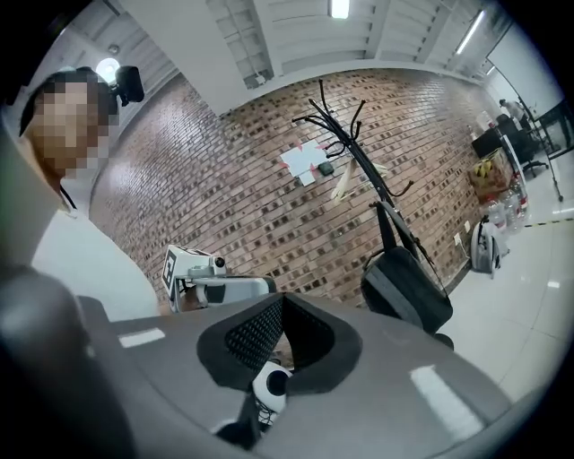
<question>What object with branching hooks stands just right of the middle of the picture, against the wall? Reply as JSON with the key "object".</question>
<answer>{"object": "coat rack"}</answer>
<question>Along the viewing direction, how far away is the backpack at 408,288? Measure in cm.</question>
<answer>about 37.8 centimetres</answer>
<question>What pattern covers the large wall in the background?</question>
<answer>Multi-toned brick pattern</answer>
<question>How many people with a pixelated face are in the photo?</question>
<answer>One</answer>
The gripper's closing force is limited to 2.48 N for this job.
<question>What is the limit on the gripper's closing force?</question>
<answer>2.48 N</answer>
